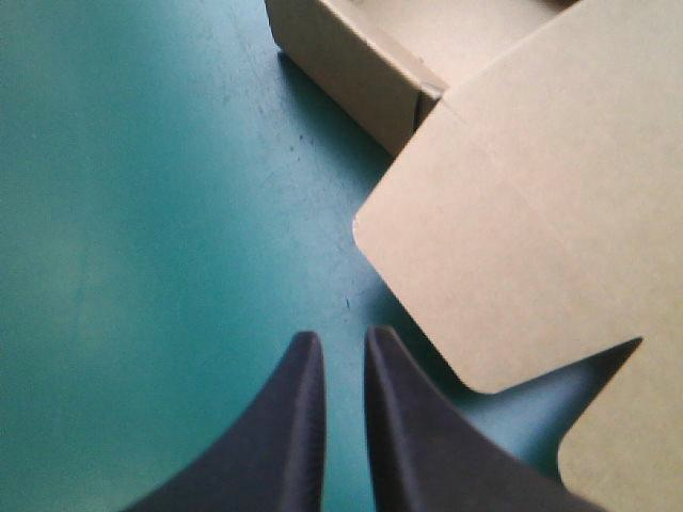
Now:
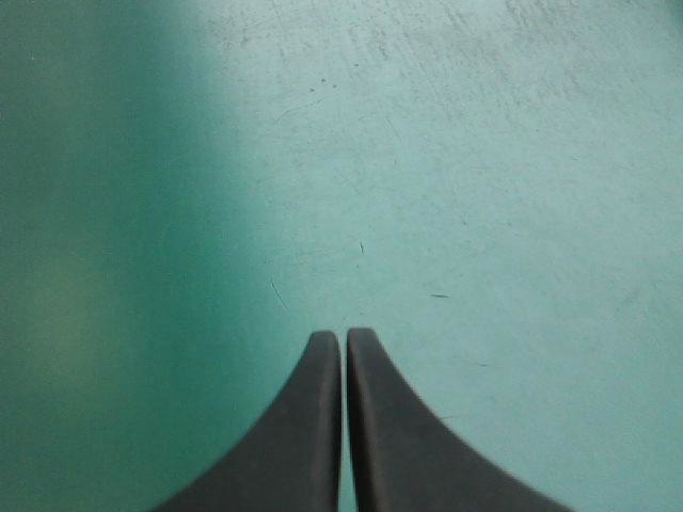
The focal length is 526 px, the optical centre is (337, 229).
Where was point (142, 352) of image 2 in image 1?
[180, 414]
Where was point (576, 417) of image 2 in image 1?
[522, 436]
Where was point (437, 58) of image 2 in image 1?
hidden
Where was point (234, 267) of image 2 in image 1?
[244, 331]
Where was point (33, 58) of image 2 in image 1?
[37, 136]
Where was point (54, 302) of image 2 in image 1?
[103, 376]
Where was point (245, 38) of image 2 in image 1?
[226, 97]
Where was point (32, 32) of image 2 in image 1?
[30, 108]
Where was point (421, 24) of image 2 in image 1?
hidden
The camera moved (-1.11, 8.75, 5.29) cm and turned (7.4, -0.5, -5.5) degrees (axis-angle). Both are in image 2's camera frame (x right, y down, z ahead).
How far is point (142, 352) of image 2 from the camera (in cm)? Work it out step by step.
In image 1: (180, 414)
Lens distortion: small
Without the rotation = (180, 414) rotated by (-7.4, 0.5, 5.5) degrees = (155, 477)
Disparity in y = 477 - 352 = 125 px
Pixels from centre = 477 - 229 = 248 px
Depth = (focal length × move down - pixels from centre × move ahead) / disparity = (526 × 8.75 - 248 × 5.29) / 125 = (4602.5 - 1311.92) / 125 = 3290.58 / 125 = 26.3 cm
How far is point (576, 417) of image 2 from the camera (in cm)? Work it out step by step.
In image 1: (522, 436)
Lens distortion: small
Without the rotation = (522, 436) rotated by (-7.4, 0.5, 5.5) degrees = (514, 539)
Disparity in y = 539 - 417 = 122 px
Pixels from centre = 539 - 229 = 310 px
Depth = (focal length × move down - pixels from centre × move ahead) / disparity = (526 × 8.75 - 310 × 5.29) / 122 = (4602.5 - 1639.9) / 122 = 2962.6 / 122 = 24.3 cm
